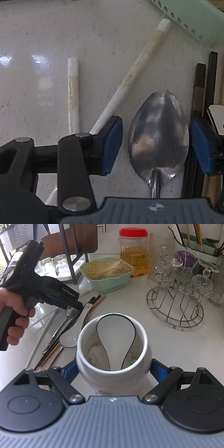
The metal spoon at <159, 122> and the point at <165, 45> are 0.08 meters apart.
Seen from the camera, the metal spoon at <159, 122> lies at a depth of 0.16 meters.
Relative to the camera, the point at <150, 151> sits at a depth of 0.16 meters.
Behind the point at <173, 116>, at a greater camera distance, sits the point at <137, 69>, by 0.04 meters.
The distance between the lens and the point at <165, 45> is 0.21 meters.
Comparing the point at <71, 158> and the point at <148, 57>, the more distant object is the point at <148, 57>.
